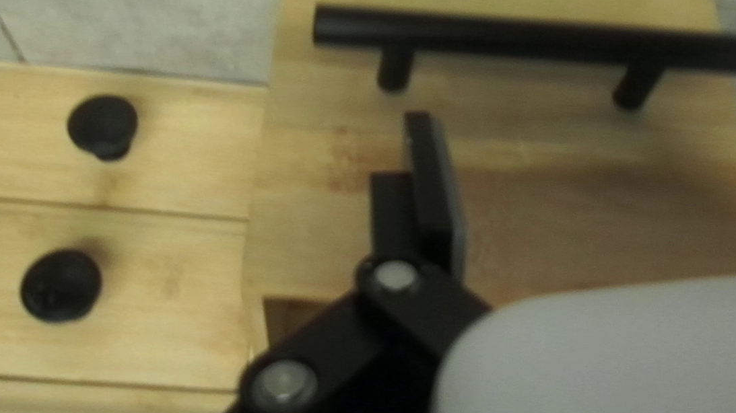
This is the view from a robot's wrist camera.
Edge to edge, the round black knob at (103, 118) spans 0.030 meters.
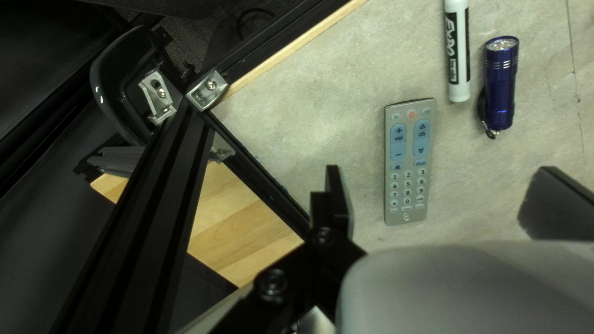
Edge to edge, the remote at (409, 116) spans 0.048 meters.
